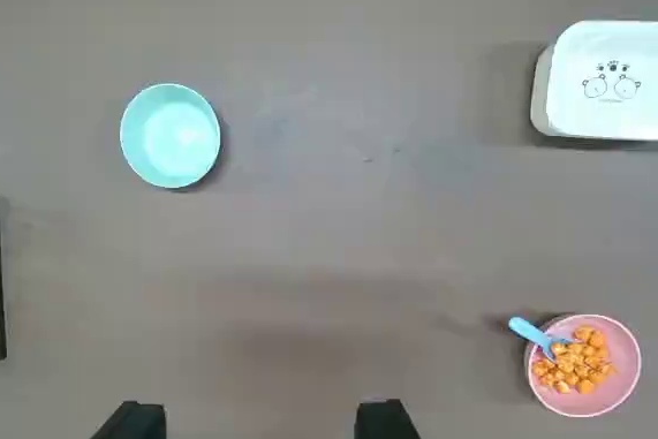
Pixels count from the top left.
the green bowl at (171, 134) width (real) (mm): 119
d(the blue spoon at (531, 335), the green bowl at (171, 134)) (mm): 502
